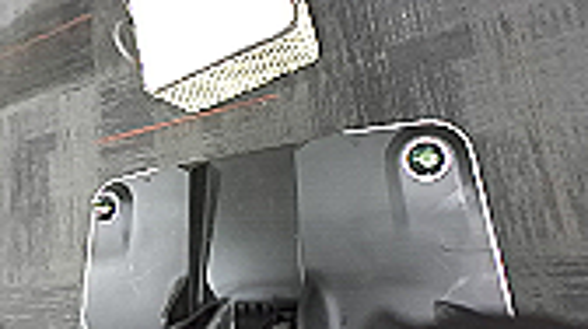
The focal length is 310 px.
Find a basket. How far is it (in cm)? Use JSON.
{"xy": [218, 43], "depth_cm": 62.9}
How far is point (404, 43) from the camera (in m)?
0.670
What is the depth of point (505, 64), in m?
0.596
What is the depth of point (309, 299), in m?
0.409
